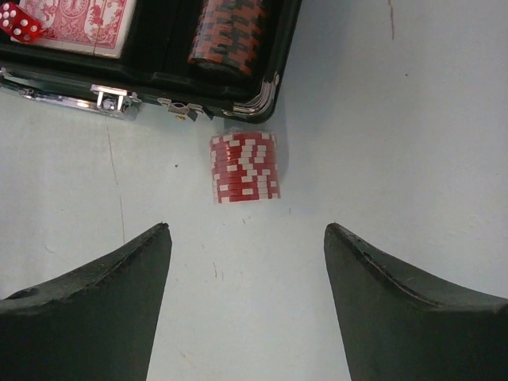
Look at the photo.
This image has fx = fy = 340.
### Which direction, left or right, aligns the end effector with the red die? Reply in plain English.
To reach the red die, the hand has to go left.

### If the end effector travels 0.3 meters straight along where it's pointed, does it stop short of the red die? Yes or no?
No

